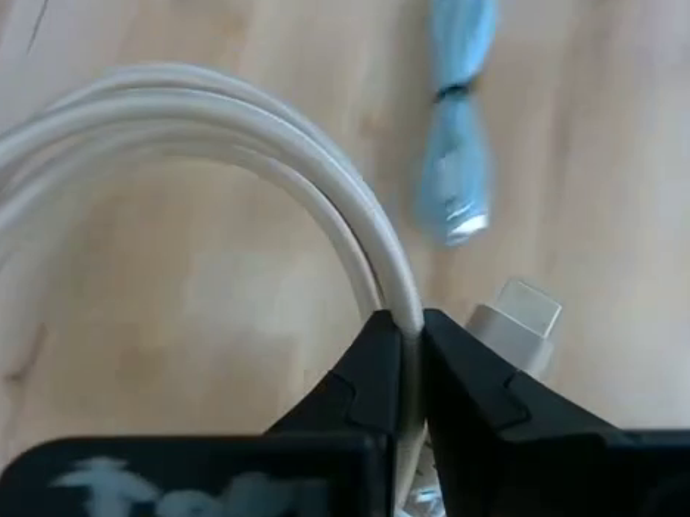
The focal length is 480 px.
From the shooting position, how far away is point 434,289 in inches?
6.95

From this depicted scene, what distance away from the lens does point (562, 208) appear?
0.185 m

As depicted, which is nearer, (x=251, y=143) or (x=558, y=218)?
(x=251, y=143)

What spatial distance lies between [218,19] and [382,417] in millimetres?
184

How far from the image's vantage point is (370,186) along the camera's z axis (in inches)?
7.19

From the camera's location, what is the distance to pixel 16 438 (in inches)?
6.42

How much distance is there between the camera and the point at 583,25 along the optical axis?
201mm

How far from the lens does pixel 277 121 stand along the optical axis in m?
0.113

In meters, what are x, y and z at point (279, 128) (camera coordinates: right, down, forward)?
(-0.015, -0.030, 0.112)

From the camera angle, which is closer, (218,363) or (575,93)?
(218,363)

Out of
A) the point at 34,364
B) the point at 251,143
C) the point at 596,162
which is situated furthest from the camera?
the point at 596,162

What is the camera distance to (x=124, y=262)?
0.174 metres

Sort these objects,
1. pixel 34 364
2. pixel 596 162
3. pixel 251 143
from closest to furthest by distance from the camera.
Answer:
pixel 251 143 → pixel 34 364 → pixel 596 162

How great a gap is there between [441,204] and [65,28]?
0.160 meters

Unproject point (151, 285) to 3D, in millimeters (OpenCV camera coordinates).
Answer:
(-68, 9, 173)

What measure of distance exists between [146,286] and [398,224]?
93mm

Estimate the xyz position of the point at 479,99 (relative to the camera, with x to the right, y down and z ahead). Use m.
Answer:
(0.055, -0.065, 0.192)

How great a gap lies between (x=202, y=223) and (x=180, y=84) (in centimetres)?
6.7

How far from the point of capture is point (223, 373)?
0.169 metres

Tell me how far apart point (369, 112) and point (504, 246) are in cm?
7.4

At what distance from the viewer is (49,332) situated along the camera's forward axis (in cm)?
16.9

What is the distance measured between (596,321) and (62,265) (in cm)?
19.5
